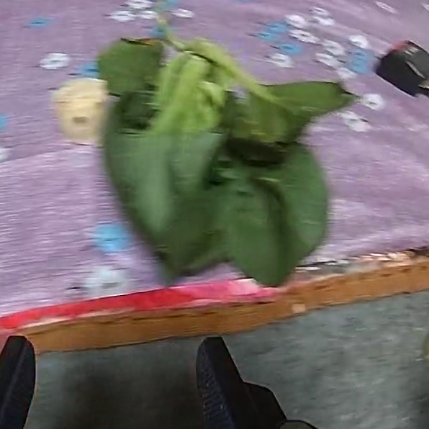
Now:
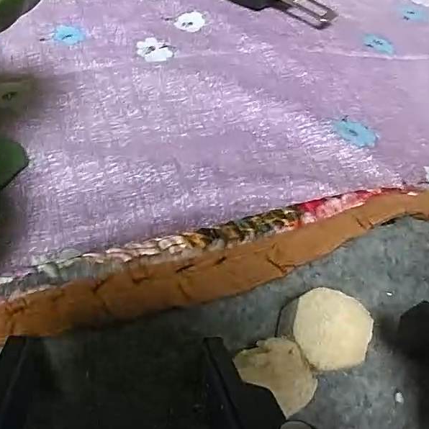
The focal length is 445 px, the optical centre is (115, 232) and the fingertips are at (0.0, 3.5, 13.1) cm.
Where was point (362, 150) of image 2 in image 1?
out of view
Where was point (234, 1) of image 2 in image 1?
[397, 86]
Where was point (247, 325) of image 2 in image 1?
out of view
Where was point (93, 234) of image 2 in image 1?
[353, 245]
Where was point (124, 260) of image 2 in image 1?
[376, 263]
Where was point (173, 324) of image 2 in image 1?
[401, 303]
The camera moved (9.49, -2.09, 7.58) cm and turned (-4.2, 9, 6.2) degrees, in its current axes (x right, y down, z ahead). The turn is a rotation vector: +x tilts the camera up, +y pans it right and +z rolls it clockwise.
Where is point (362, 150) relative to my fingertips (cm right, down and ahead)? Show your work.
Match in image 1: out of view, so can't triangulate
Depth by eye ≈ 17.4 cm
Right of the camera ≈ 11.0 cm
Down from the camera ≈ -3.7 cm
From the fingertips = (right, down, depth) - fingertips = (11.0, -3.7, 17.4) - (0.0, 3.5, 13.1) = (11.0, -7.2, 4.3) cm
Between the fingers? no
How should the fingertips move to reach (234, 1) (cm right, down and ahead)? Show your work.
Match in image 1: (397, 86)
Lens distortion: too large to triangulate
Depth by eye ≈ 24.3 cm
Right of the camera ≈ 7.4 cm
Down from the camera ≈ -14.4 cm
From the fingertips = (right, down, depth) - fingertips = (7.4, -14.4, 24.3) - (0.0, 3.5, 13.1) = (7.4, -17.9, 11.2) cm
Between the fingers? no
